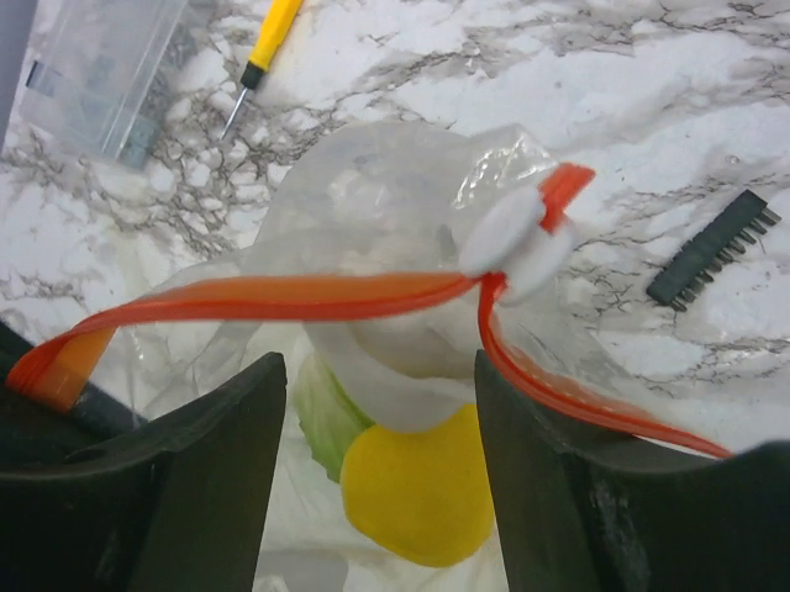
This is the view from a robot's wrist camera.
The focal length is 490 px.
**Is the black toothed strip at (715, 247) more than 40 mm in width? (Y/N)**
N

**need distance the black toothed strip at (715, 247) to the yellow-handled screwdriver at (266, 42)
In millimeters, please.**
359 mm

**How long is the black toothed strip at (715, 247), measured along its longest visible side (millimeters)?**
78 mm

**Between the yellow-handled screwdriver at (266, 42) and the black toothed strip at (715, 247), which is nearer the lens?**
The black toothed strip

